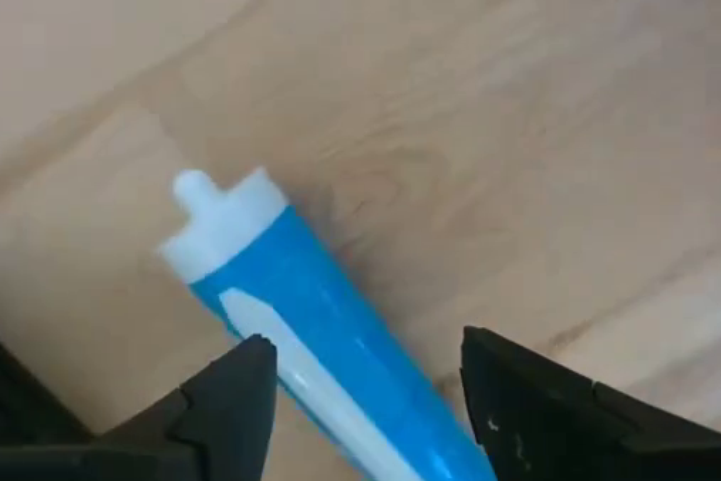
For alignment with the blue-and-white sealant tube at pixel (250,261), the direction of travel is left.
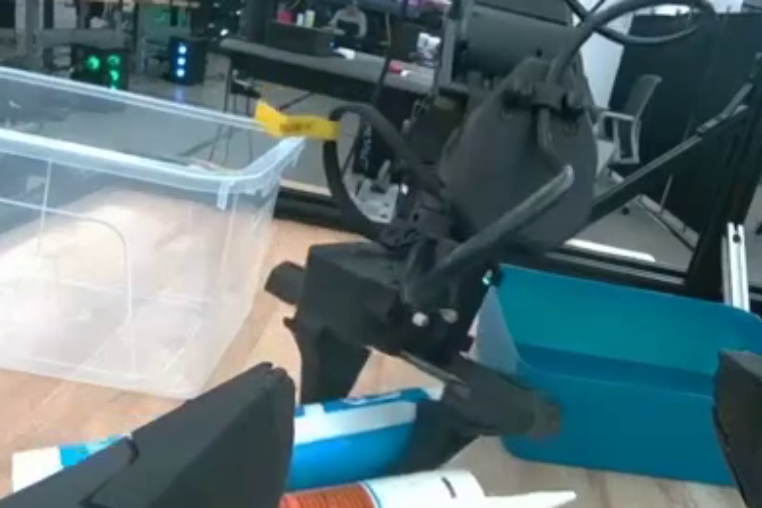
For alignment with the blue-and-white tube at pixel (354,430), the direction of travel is left.
